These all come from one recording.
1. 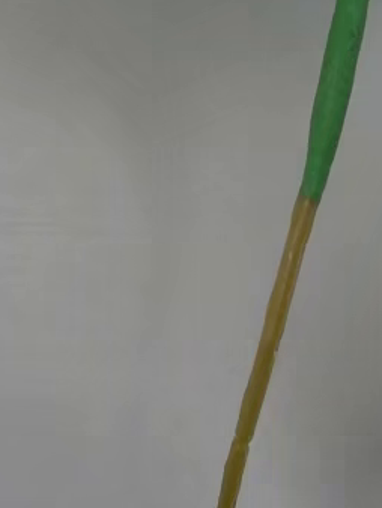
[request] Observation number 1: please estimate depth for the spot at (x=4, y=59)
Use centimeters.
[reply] 17.7
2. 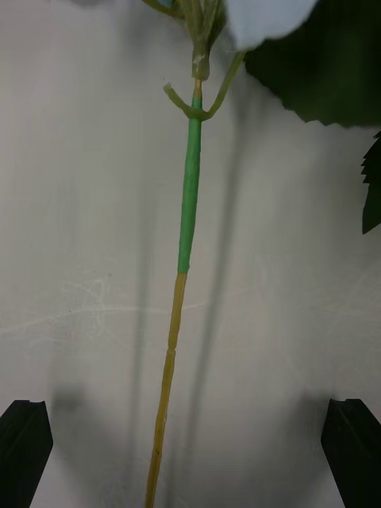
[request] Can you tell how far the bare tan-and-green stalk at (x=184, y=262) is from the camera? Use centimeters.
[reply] 11.0
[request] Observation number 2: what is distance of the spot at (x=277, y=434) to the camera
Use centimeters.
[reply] 10.7
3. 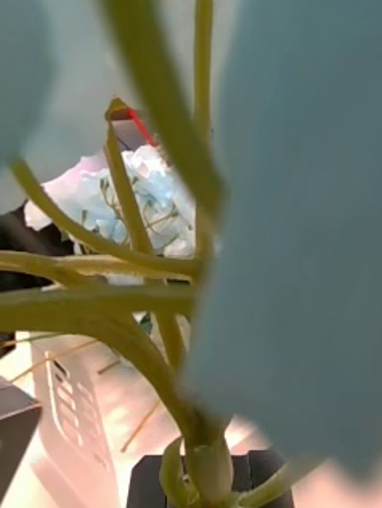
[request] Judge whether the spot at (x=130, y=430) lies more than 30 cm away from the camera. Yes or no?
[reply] yes
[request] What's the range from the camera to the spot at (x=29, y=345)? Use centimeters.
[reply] 62.8
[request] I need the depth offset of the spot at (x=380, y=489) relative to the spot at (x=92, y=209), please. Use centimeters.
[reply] -15.9
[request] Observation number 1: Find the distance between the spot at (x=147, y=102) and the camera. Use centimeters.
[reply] 17.3
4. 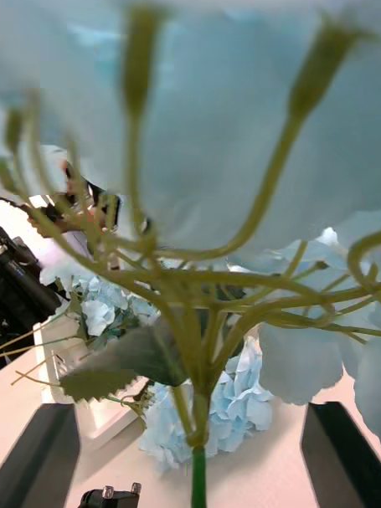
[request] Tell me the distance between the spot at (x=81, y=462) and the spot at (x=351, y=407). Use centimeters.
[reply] 40.4
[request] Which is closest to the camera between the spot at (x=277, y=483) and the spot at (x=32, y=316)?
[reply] spot at (x=277, y=483)
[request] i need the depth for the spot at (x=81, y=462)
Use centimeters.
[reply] 50.6
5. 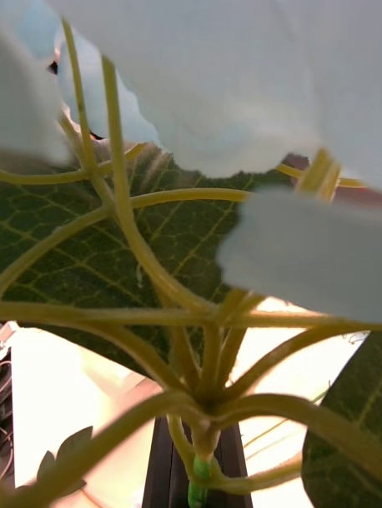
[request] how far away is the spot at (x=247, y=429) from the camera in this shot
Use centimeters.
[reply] 45.7
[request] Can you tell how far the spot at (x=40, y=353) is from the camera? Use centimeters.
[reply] 77.9
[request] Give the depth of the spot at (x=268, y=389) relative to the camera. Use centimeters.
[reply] 48.6
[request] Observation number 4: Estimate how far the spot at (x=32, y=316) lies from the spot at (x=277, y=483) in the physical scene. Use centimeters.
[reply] 85.2
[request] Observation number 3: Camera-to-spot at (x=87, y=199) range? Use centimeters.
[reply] 62.8
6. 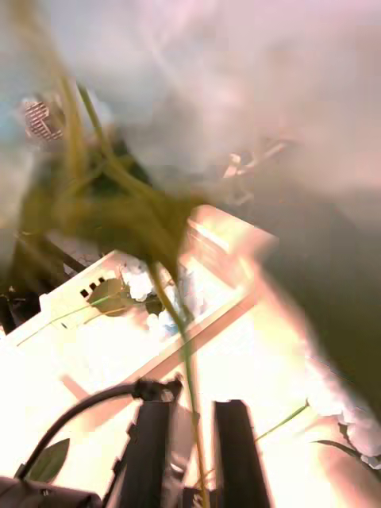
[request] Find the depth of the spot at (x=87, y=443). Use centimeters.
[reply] 51.8
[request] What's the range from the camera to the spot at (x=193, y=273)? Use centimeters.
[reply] 73.0
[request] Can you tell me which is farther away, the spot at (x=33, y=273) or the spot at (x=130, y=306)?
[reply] spot at (x=33, y=273)
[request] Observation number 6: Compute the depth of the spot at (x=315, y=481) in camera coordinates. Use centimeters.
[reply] 36.9
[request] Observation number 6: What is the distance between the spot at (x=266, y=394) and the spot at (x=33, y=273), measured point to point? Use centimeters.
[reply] 84.1
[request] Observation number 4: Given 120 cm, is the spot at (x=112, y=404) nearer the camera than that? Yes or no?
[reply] yes
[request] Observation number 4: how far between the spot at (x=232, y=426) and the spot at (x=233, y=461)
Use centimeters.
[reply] 4.8
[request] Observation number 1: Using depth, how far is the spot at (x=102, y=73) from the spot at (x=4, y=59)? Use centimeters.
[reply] 3.0
